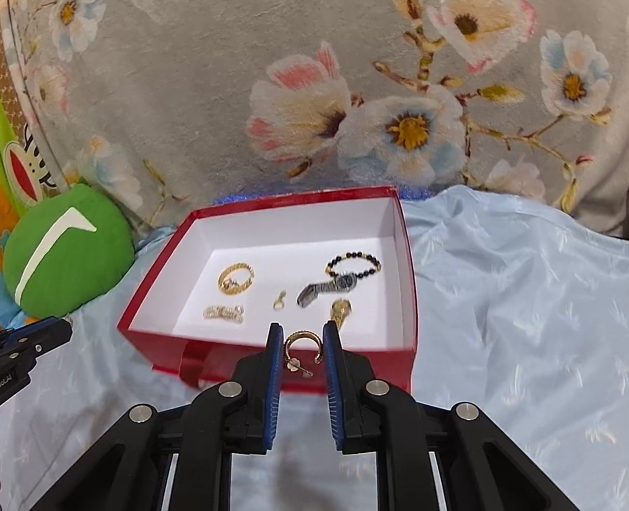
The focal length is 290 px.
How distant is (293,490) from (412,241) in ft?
1.162

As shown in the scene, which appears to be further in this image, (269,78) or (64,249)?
(64,249)

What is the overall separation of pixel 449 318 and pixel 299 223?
0.842 ft

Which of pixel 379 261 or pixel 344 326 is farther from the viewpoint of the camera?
pixel 379 261

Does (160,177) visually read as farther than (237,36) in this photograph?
Yes

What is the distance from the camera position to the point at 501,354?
26.7 centimetres

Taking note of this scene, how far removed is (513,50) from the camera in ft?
0.883

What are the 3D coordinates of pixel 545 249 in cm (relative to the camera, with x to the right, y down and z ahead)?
(34.7, -1.1, 34.2)

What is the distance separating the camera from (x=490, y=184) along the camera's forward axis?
0.455 m

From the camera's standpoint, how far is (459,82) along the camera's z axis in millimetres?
335

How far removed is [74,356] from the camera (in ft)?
1.176

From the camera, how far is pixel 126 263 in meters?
0.550

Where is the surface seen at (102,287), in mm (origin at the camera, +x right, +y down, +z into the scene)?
(-445, 66, 501)

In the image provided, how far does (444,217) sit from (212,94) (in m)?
0.409

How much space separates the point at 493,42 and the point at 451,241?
0.308 meters

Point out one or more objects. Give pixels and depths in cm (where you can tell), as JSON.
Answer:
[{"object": "gold pendant", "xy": [341, 310], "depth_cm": 35.3}, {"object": "small charm", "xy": [279, 300], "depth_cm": 39.3}, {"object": "grey floral blanket", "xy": [350, 60], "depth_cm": 34.2}, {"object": "green round cushion", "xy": [65, 264], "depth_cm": 45.4}, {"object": "red box", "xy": [145, 302], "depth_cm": 33.7}, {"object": "black bead bracelet", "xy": [353, 263]}]

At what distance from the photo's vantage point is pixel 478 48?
286 mm

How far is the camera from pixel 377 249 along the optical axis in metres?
0.430
